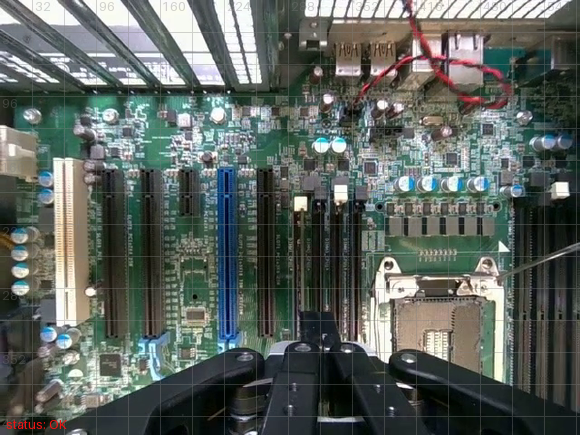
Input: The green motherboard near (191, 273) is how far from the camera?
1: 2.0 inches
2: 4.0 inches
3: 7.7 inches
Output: 3: 7.7 inches
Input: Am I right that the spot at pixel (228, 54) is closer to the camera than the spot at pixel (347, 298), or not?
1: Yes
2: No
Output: 1: Yes
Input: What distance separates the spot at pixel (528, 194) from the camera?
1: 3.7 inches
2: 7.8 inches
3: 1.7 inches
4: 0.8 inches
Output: 2: 7.8 inches
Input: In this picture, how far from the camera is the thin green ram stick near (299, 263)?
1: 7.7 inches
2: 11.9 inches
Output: 1: 7.7 inches
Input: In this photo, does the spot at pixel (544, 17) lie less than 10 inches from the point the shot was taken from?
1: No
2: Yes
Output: 2: Yes
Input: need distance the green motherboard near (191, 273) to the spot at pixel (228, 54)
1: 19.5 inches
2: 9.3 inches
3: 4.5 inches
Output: 3: 4.5 inches
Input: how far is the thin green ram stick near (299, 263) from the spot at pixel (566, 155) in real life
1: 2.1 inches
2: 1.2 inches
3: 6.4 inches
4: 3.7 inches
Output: 3: 6.4 inches
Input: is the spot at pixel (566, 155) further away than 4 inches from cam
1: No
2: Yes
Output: 2: Yes
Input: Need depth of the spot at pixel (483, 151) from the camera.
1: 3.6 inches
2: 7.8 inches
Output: 2: 7.8 inches
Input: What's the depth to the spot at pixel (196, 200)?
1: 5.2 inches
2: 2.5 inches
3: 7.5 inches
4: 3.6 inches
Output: 3: 7.5 inches
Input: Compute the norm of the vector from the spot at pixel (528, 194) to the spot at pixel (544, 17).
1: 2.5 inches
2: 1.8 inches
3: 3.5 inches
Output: 3: 3.5 inches
